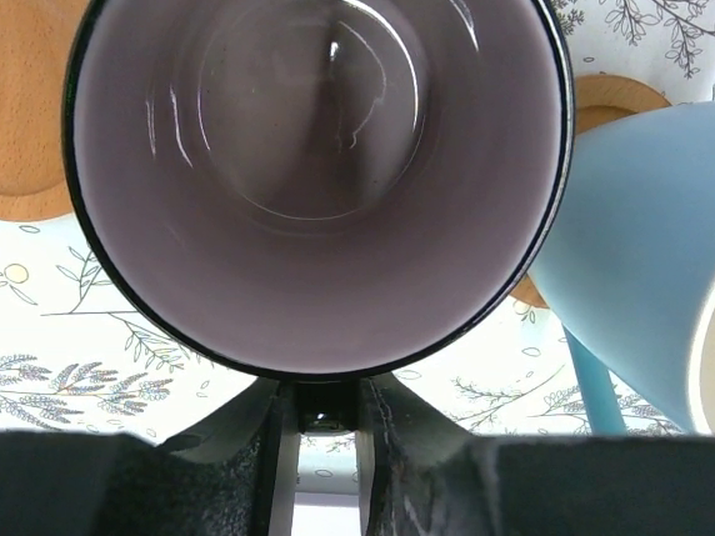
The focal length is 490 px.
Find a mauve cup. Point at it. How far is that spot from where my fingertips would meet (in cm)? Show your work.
Where the fingertips would meet: pixel (328, 354), depth ≈ 14.9 cm
Mauve cup: pixel (316, 175), depth ≈ 14.2 cm
Ahead = object depth − fingertip depth = 14.2 − 14.9 = -0.7 cm
Right of the fingertips ≈ -0.3 cm
Down from the fingertips ≈ -5.3 cm
Distance = √(ahead² + right² + down²) = √((-0.7)² + (-0.3)² + (-5.3)²) = 5.4 cm
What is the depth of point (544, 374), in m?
0.22
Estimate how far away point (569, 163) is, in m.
0.09
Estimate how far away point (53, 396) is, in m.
0.20
